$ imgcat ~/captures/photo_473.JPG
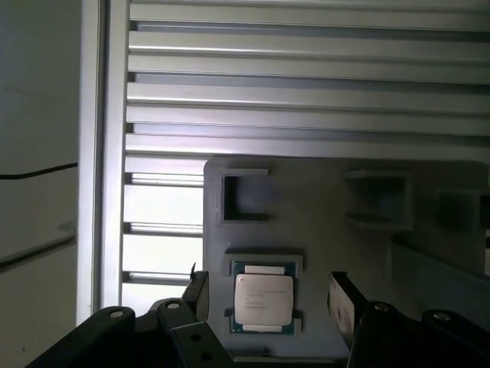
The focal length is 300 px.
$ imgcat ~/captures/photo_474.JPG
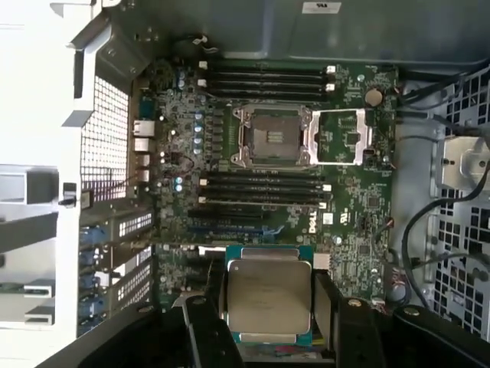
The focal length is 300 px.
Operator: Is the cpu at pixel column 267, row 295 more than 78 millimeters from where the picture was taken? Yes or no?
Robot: Yes.
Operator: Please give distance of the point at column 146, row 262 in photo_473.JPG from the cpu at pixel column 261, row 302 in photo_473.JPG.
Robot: The Euclidean distance from the point at column 146, row 262 in photo_473.JPG to the cpu at pixel column 261, row 302 in photo_473.JPG measures 97 millimeters.
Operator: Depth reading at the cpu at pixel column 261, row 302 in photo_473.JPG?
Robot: The cpu at pixel column 261, row 302 in photo_473.JPG has a depth from the camera of 219 millimeters.
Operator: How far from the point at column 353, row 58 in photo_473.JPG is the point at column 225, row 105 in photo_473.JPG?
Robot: The estimated distance from the point at column 353, row 58 in photo_473.JPG to the point at column 225, row 105 in photo_473.JPG is 107 millimeters.
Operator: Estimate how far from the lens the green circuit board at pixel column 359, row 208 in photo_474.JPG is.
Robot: The image puts the green circuit board at pixel column 359, row 208 in photo_474.JPG at a depth of 364 millimeters.
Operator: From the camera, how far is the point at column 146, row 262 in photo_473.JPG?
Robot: From where the picture was taken, the point at column 146, row 262 in photo_473.JPG is about 242 millimeters away.
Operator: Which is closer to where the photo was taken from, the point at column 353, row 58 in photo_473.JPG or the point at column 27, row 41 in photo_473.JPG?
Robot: Comparing the point at column 353, row 58 in photo_473.JPG and the point at column 27, row 41 in photo_473.JPG, the smaller distance from the camera belongs to the point at column 353, row 58 in photo_473.JPG.
